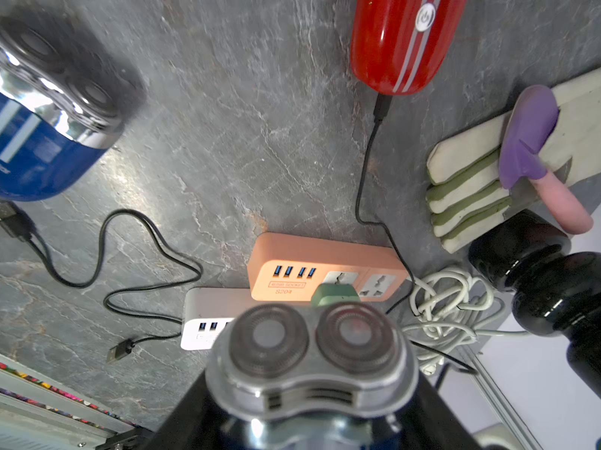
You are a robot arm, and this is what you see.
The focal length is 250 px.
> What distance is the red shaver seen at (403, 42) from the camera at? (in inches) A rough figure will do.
5 inches
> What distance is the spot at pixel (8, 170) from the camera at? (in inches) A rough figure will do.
4 inches
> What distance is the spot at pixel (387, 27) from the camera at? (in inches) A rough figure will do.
5 inches
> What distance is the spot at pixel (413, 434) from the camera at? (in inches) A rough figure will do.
3 inches
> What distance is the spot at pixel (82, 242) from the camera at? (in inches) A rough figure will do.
7 inches
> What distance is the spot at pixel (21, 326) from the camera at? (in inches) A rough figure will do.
8 inches
